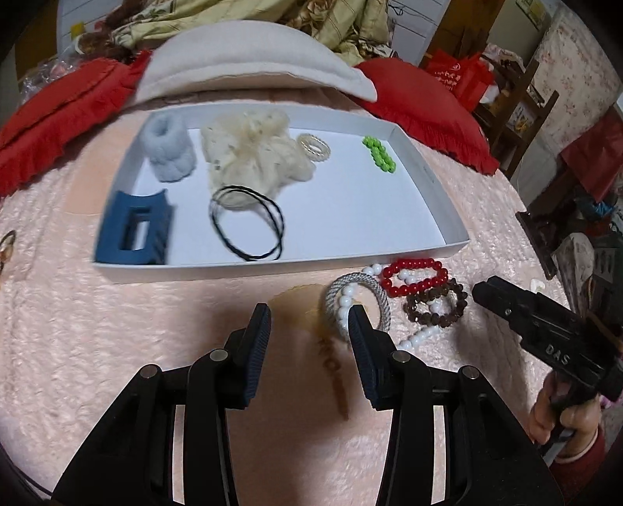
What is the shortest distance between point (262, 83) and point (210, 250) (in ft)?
0.924

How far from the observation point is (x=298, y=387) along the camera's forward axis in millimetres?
142

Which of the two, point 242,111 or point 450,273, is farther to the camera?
point 242,111

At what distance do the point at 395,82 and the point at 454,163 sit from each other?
0.198 m

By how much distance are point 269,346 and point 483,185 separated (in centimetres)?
46.7

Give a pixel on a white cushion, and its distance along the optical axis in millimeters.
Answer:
(249, 66), 254 millimeters

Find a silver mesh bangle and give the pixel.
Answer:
(374, 296)

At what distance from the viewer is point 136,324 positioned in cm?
13.2

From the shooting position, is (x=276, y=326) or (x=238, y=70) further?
(x=238, y=70)

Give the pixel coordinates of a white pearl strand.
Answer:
(421,337)

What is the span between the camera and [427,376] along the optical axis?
64 millimetres

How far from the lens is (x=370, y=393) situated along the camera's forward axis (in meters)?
0.069

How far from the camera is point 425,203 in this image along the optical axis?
270mm

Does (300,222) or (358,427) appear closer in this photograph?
(358,427)

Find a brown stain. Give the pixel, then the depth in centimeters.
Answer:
[300,308], 17.1 centimeters

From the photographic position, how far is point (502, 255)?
271mm

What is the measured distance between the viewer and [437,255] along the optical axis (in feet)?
0.706

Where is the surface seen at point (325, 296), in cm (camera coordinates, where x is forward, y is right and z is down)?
(17.8, 1.3, 3.1)

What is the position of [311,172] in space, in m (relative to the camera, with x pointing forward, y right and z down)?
(0.233, 0.003, -0.083)

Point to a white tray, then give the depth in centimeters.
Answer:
(436, 202), 25.5 centimeters

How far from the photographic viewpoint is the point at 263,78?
27.5 centimetres

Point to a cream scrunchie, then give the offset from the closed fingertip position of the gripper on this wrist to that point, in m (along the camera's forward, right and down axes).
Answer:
(253, 152), offset (0.062, -0.047, -0.124)

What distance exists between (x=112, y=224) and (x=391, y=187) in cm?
28.5
